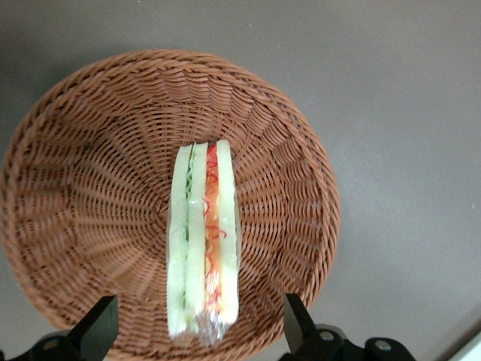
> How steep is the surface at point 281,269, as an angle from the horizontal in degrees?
62°
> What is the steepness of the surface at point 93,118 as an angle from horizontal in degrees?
62°
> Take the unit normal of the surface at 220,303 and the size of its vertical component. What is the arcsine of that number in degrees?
64°
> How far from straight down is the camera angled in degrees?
12°
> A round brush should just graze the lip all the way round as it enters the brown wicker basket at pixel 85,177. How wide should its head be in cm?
26.5 cm
